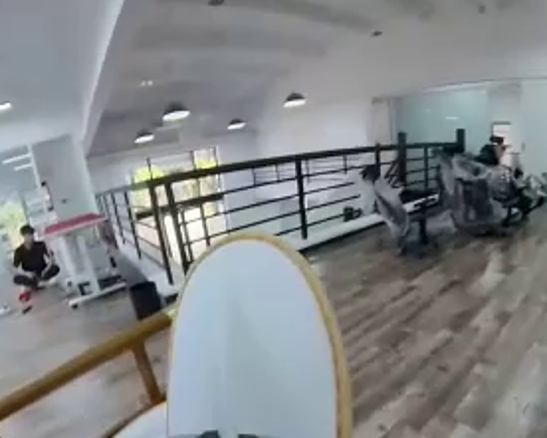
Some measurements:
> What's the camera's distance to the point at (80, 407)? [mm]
~1142 mm.
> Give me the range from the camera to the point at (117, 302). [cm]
~243.8 cm.
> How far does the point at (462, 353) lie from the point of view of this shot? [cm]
~133.0 cm.
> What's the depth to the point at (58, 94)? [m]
~4.853 m.
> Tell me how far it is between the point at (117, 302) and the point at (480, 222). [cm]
~380.3 cm.
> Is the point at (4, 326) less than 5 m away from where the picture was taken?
Yes.
